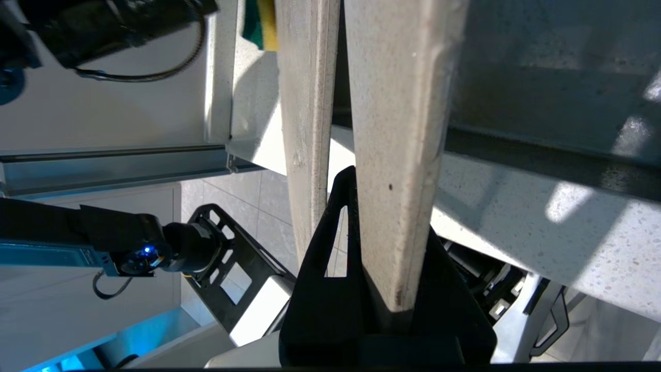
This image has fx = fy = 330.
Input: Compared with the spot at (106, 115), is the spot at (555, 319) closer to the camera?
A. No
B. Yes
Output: A
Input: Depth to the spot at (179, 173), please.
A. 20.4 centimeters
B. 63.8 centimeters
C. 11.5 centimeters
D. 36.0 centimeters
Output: B
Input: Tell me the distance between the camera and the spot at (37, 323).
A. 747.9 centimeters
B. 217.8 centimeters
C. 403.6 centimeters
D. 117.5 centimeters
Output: B
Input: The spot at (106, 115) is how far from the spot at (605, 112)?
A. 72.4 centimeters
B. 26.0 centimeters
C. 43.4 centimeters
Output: A
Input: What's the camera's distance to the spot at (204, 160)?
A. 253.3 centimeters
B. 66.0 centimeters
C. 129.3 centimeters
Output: B
